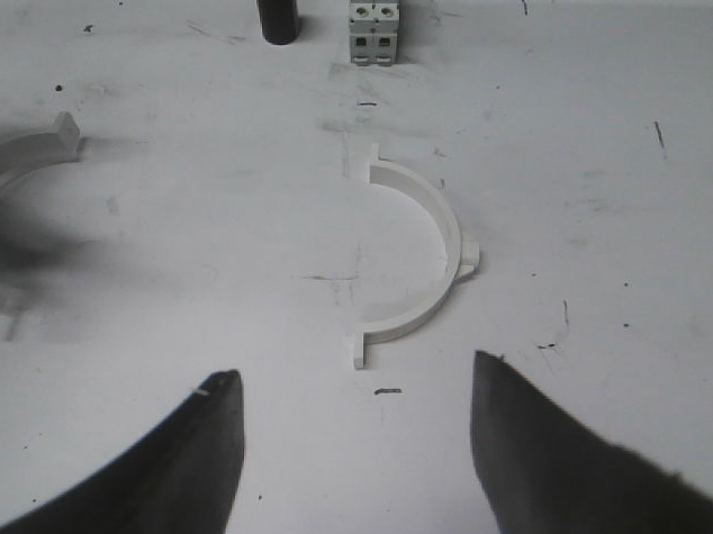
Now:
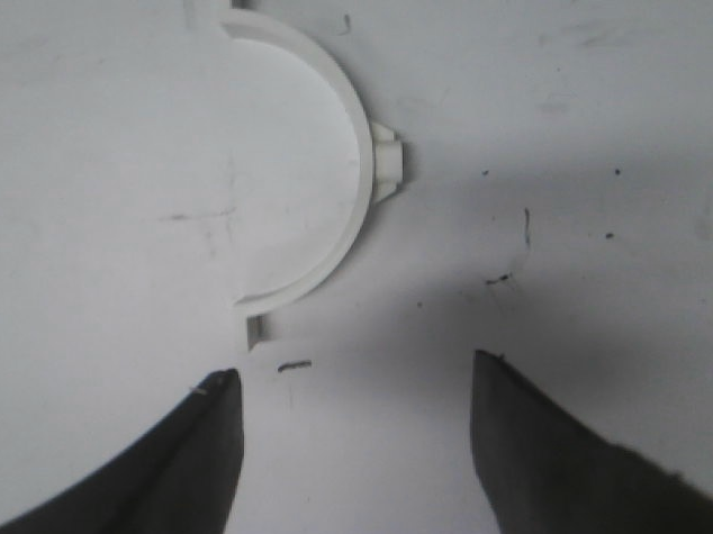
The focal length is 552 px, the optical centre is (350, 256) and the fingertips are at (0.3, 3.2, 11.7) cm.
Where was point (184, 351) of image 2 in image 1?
[305, 368]
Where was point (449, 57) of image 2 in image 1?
[507, 207]
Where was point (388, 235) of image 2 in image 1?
[464, 306]
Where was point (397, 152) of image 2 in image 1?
[476, 245]
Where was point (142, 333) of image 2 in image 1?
[276, 352]
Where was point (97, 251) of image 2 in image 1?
[256, 293]
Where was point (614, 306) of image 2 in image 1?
[637, 377]
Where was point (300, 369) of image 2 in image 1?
[392, 394]
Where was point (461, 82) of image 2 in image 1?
[516, 221]
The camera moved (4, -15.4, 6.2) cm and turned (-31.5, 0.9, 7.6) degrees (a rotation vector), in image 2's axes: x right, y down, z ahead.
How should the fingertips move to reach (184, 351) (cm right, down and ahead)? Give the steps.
Match in image 1: (305, 368)
Lens distortion: small
Corrected for the turn = (305, 368) rotated by (31.5, -0.9, -7.6) degrees = (289, 62)
Parallax in y = 62 - 351 = -289 px
Pixels from centre = 62 - 256 = -194 px
Depth = (focal length * move down - pixels from centre * move ahead) / parallax = (552 * (-15.4) - (-194) * 6.2) / (-289) = (-8500.8 - (-1202.8)) / (-289) = -7298 / (-289) = 25.3 cm
Right of the camera = (x - centre x) * depth / focal length = (184 - 350) * 25.3 / 552 = -7.6 cm
Down from the camera = (y - centre y) * depth / focal length = (351 - 256) * 25.3 / 552 = 4.4 cm
Offset = (right, down, depth) - fingertips = (-7.6, 4.4, 25.3) - (0.3, 3.2, 11.7) = (-7.9, 1.2, 13.6) cm
Between the fingers? no
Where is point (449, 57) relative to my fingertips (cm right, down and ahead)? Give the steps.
Match in image 1: (507, 207)
Lens distortion: small
Corrected for the turn = (507, 207) rotated by (31.5, -0.9, -7.6) degrees = (502, -180)
Parallax in y = -180 - 57 = -237 px
Pixels from centre = -180 - 256 = -436 px
Depth = (focal length * move down - pixels from centre * move ahead) / parallax = (552 * (-15.4) - (-436) * 6.2) / (-237) = (-8500.8 - (-2703.2)) / (-237) = -5797.6 / (-237) = 24.5 cm
Right of the camera = (x - centre x) * depth / focal length = (449 - 350) * 24.5 / 552 = 4.4 cm
Down from the camera = (y - centre y) * depth / focal length = (57 - 256) * 24.5 / 552 = -8.8 cm
Offset = (right, down, depth) - fingertips = (4.4, -8.8, 24.5) - (0.3, 3.2, 11.7) = (4.1, -12.0, 12.8) cm
Between the fingers? no
